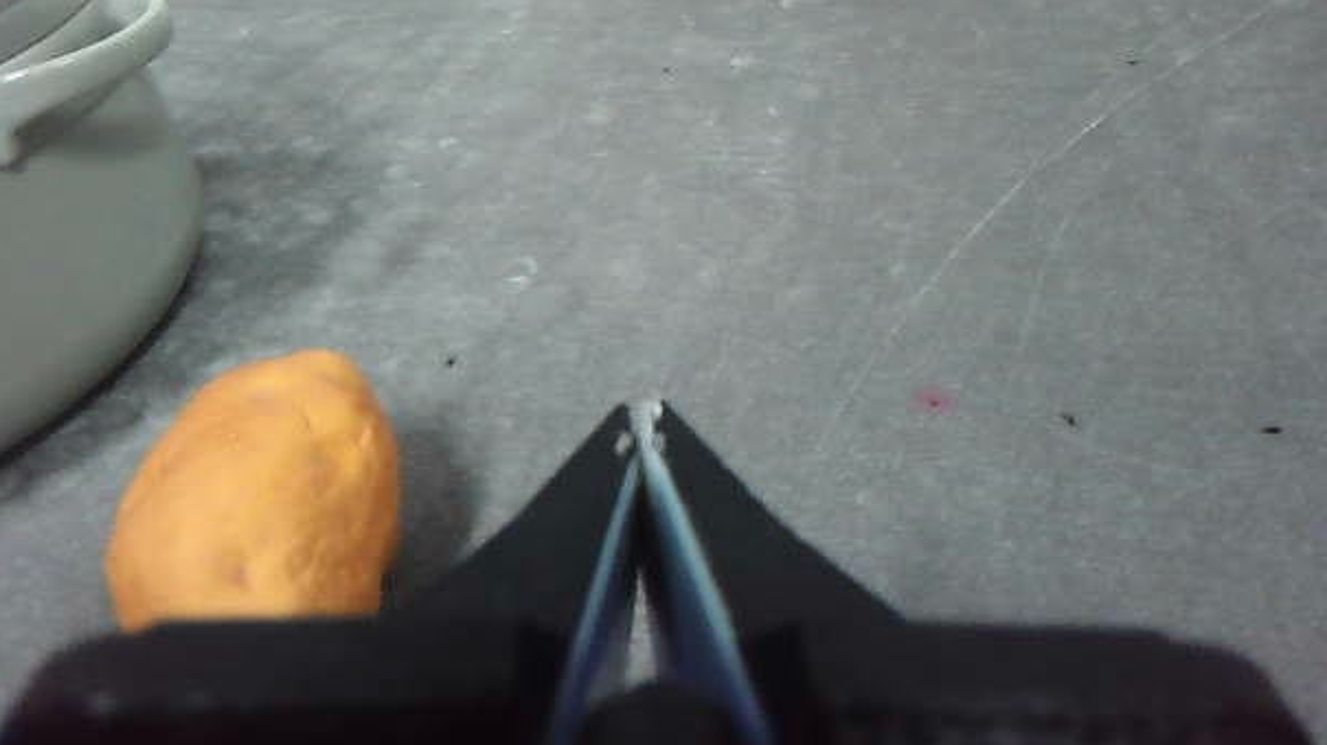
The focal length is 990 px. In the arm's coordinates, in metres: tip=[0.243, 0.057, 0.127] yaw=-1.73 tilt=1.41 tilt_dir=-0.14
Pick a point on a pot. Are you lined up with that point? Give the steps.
Pot: at (62, 174)
Spot straight below the gripper: below the picture
Offset right in the picture: about -0.176 m
Offset up in the picture: about 0.164 m
Picture right, in the arm's axes = (cos(yaw), sin(yaw)) = (cos(-1.73), sin(-1.73)) = (-0.159, -0.987)
Picture up, in the arm's axes = (-sin(yaw), cos(yaw)) = (0.987, -0.159)
Move = offset right * picture right + offset up * picture up = -0.176 * (-0.159, -0.987) + 0.164 * (0.987, -0.159) = (0.190, 0.148) m
New position = tip + move = (0.243, 0.057) + (0.190, 0.148) = (0.433, 0.205) m
Distance to move = sqrt(0.190^2 + 0.148^2) = 0.241 m
Lined up (within 0.02 m)? 0.241 >= 0.02, so no
